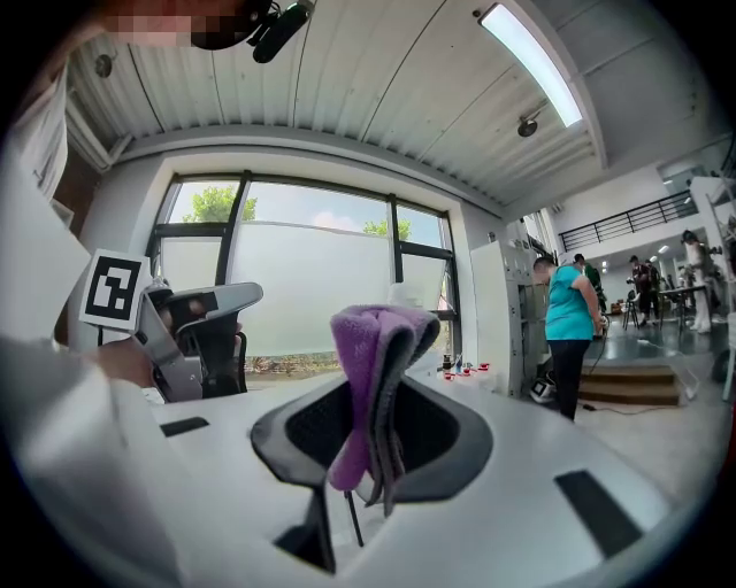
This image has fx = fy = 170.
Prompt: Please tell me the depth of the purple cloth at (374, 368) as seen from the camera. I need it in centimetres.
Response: approximately 8.7 cm

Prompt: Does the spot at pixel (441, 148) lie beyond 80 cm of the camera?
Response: yep

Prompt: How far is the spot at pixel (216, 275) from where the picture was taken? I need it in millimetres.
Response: approximately 1232 mm

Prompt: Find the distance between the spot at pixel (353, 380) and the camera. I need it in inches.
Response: approximately 3.6 in

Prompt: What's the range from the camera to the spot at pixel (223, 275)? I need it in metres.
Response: approximately 1.257 m

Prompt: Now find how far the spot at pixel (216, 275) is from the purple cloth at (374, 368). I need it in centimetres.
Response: approximately 179.4 cm

